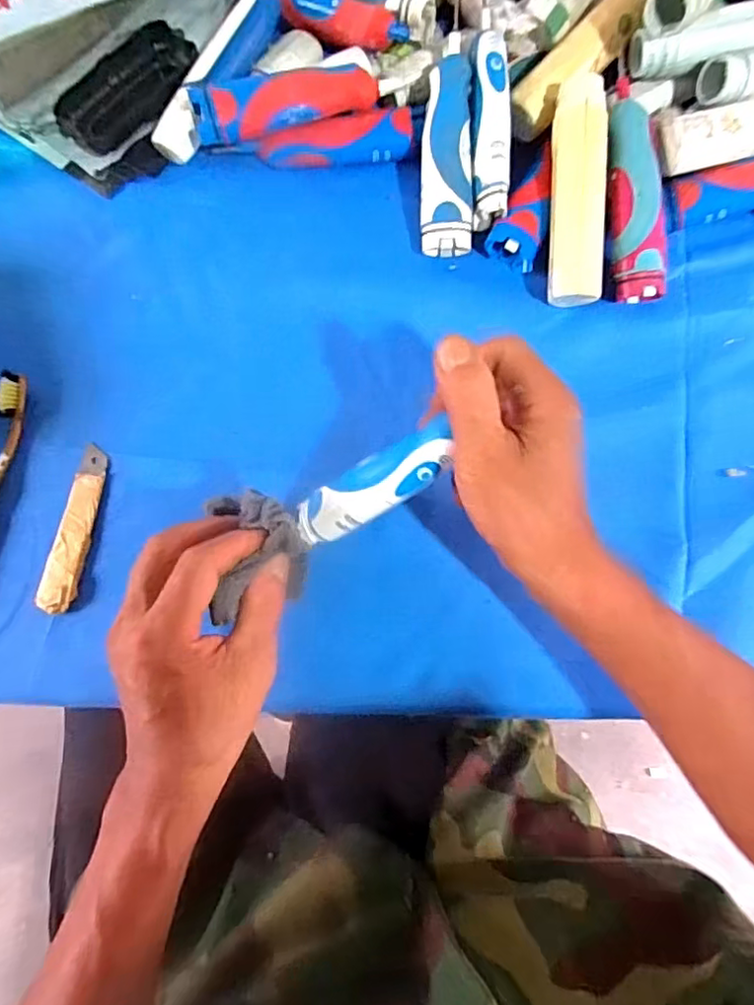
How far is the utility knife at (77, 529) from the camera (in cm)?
39.5
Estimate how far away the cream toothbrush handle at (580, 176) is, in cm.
40.6
